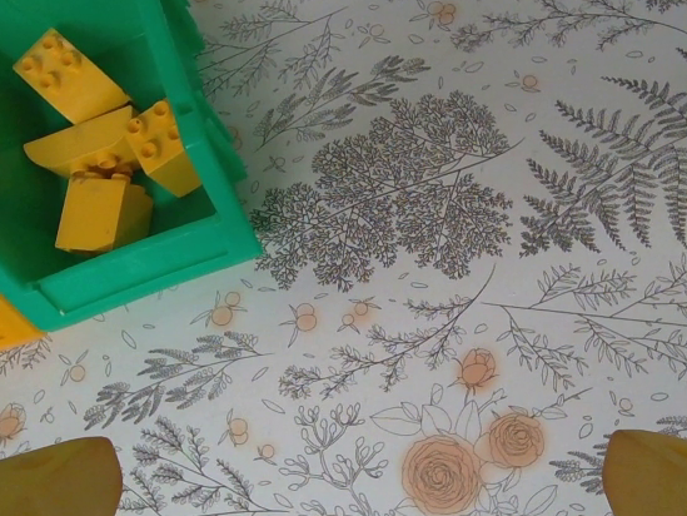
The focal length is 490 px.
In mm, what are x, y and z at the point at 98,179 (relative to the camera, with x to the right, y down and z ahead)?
(-128, -41, 259)

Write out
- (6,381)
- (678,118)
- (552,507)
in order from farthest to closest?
(6,381) → (678,118) → (552,507)

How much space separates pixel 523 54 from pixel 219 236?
0.650ft

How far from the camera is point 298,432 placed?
253mm

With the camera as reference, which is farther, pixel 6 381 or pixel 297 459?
pixel 6 381

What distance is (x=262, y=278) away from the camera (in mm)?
273

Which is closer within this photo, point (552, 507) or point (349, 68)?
point (552, 507)

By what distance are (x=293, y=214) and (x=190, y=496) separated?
161 millimetres

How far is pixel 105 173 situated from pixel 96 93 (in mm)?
43

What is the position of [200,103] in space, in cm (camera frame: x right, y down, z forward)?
(-6.2, -6.7, 21.7)

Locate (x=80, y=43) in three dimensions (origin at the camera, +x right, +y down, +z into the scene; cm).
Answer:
(-15.9, -13.0, 30.2)

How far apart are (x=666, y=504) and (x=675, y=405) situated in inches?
7.66

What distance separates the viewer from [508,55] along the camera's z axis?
0.28 m

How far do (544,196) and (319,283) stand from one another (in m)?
0.13

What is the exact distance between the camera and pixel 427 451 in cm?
24.2

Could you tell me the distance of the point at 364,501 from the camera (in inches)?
9.51

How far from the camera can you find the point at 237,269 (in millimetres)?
276

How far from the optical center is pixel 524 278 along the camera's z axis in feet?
0.83

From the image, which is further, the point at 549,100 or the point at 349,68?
the point at 349,68

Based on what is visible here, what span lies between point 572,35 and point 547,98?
4.1cm

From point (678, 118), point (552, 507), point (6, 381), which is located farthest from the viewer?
point (6, 381)

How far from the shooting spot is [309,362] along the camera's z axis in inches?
10.23

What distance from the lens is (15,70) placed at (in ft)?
0.89
